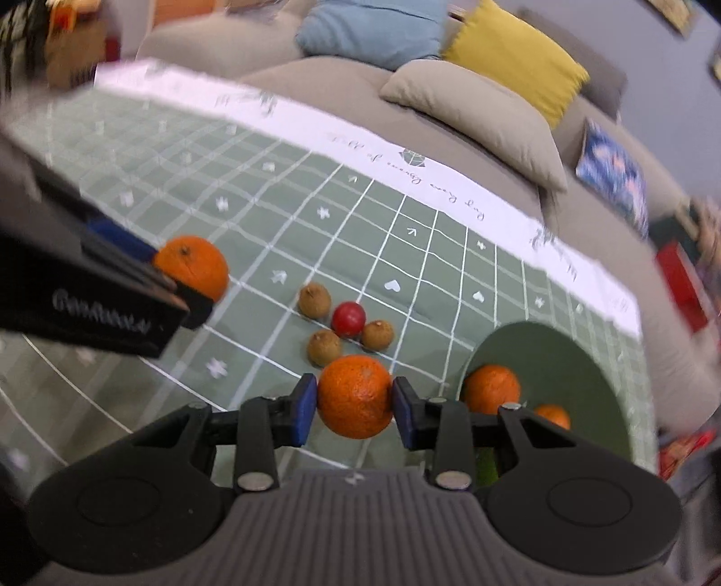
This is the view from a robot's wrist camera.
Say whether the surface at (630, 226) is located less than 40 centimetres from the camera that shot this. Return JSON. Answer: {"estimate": false}
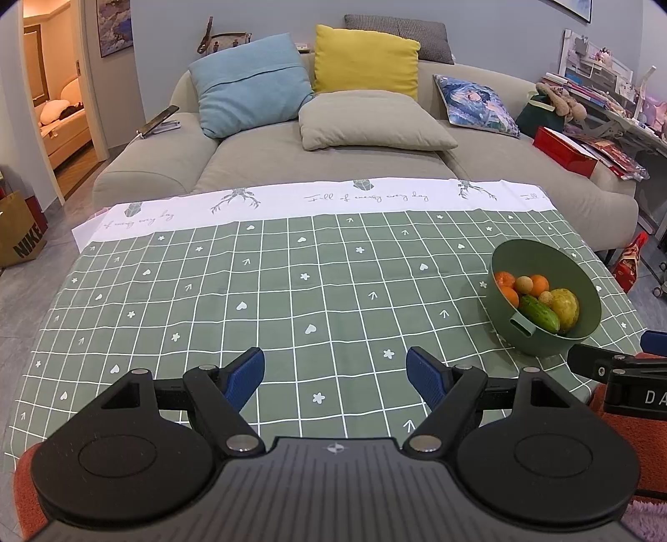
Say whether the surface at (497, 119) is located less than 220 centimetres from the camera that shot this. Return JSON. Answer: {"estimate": true}
